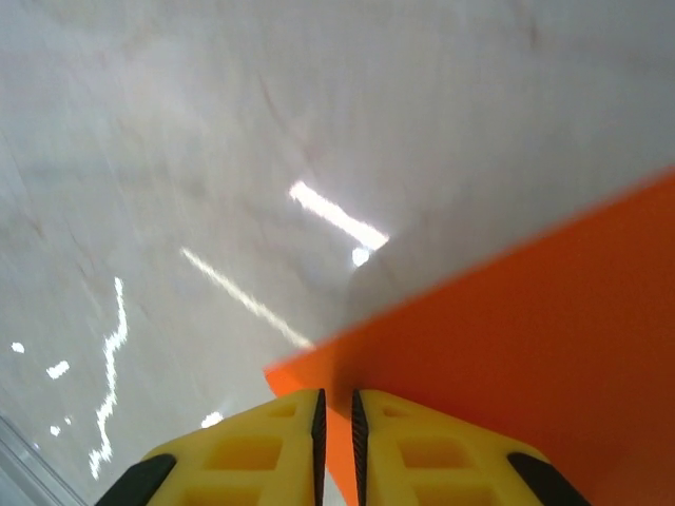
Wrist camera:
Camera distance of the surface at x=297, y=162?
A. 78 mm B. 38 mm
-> A.
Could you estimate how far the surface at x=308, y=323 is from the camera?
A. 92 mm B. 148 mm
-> A.
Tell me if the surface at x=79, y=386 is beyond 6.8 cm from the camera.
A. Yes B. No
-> A.
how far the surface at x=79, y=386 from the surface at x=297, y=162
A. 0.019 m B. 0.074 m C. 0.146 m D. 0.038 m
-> C.
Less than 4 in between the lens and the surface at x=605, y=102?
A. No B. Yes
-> B.
